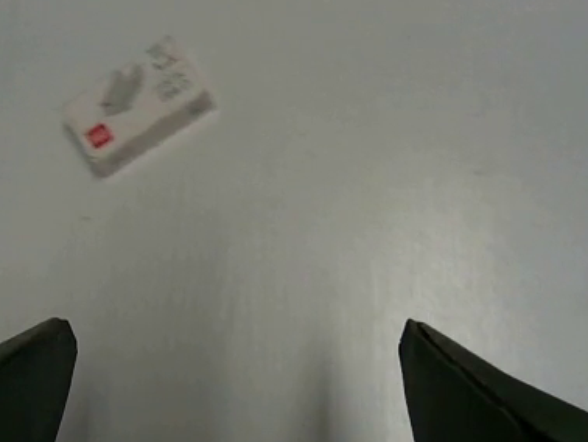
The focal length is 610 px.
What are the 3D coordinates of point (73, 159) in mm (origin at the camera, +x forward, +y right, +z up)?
(253, -92, 26)

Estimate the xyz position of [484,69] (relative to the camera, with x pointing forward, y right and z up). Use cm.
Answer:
(25.8, 7.7, 6.1)

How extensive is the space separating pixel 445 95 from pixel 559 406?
0.595ft

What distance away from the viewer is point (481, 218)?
24.2cm

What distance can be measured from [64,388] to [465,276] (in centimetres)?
15.6

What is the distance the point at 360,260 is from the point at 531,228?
2.65 inches

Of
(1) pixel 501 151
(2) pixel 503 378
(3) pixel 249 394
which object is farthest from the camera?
(1) pixel 501 151

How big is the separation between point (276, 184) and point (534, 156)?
0.337 feet

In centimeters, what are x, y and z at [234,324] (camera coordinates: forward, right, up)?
(23.4, -2.3, -4.0)

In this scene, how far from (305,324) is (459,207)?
76mm

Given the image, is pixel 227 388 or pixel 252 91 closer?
pixel 227 388

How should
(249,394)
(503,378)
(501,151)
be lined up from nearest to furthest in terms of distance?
1. (503,378)
2. (249,394)
3. (501,151)

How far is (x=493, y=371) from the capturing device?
0.111m

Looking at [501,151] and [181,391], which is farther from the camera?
[501,151]

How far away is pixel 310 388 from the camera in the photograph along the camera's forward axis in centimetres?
22.8

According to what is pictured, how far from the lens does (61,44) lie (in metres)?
0.266

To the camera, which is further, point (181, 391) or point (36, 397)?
point (181, 391)

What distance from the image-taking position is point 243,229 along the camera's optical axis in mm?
243

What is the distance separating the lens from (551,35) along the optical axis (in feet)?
0.855

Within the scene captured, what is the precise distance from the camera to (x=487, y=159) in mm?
248

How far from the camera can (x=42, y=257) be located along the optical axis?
0.243 meters

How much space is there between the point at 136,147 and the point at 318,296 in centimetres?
9.4

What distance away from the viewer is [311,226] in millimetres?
243
